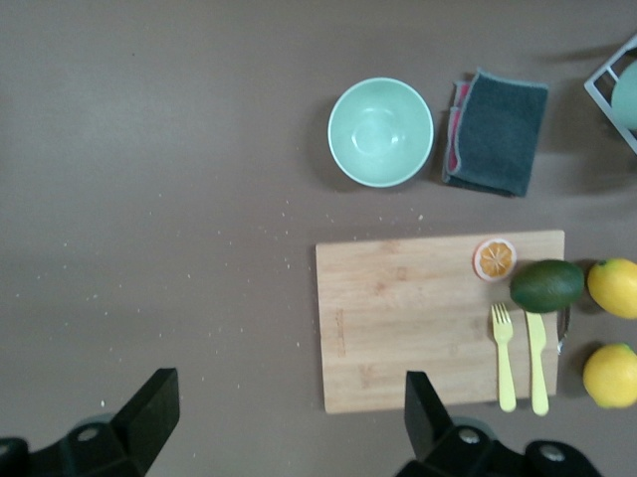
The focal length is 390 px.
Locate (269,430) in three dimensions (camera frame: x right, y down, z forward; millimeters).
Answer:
(-74, 273, 547)

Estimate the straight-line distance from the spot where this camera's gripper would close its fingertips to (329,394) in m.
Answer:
0.393

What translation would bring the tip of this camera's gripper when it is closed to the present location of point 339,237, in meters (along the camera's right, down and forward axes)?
(0.036, -0.064, 0.343)

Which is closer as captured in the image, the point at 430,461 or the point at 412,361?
the point at 430,461

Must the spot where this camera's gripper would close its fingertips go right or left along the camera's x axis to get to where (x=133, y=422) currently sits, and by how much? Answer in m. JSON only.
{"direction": "left", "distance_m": 0.045}

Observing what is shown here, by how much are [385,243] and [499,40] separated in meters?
0.290

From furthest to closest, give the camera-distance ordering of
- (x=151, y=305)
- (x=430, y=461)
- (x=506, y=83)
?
(x=151, y=305) > (x=506, y=83) > (x=430, y=461)

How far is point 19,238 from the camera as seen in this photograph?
1.615ft

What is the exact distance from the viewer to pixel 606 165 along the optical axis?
0.504 metres

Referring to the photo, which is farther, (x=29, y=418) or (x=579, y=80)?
(x=29, y=418)

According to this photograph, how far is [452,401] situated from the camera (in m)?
0.535

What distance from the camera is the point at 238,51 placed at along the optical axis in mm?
466

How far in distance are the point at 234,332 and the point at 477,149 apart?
1.285 feet

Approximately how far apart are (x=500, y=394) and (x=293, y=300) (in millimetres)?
315

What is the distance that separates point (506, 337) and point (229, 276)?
1.236 ft

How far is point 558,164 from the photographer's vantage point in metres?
0.501

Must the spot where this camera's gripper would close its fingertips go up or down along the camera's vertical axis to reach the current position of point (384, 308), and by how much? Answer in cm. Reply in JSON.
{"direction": "down", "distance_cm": 3.1}

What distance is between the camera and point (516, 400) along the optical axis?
0.552m

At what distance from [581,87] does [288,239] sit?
424 millimetres

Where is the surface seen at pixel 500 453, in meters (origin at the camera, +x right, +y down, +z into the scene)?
(0.048, 0.057, 0.102)

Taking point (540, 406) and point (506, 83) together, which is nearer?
point (506, 83)

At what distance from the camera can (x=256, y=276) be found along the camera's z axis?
51.1 centimetres

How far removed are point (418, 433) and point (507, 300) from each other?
1.448 ft

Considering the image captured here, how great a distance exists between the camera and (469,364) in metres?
0.526

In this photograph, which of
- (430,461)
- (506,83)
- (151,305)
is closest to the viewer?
(430,461)

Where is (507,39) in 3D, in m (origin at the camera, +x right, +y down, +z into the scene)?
(0.232, -0.251, 0.475)

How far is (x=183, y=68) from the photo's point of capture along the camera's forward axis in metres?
0.467
